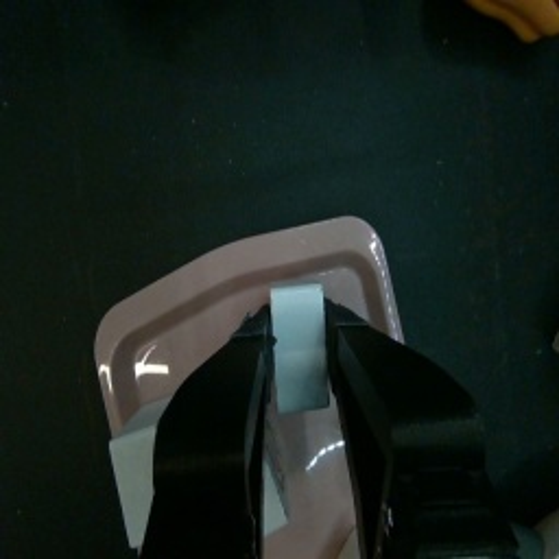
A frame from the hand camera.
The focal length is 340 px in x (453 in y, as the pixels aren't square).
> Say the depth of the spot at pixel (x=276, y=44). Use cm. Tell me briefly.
Close to 17.3 cm.
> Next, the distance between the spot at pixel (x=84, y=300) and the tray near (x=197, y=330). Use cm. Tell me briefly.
5.7 cm
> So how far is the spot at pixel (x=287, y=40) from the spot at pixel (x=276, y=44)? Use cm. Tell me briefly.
About 0.6 cm, straight-line.
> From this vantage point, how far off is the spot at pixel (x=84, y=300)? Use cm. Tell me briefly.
Estimated at 16.7 cm.
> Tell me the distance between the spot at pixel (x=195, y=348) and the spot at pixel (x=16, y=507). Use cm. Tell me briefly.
Around 10.3 cm.
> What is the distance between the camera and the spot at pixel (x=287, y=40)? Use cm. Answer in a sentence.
It's about 17.3 cm away.
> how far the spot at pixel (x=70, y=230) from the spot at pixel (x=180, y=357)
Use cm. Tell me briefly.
~7.1 cm
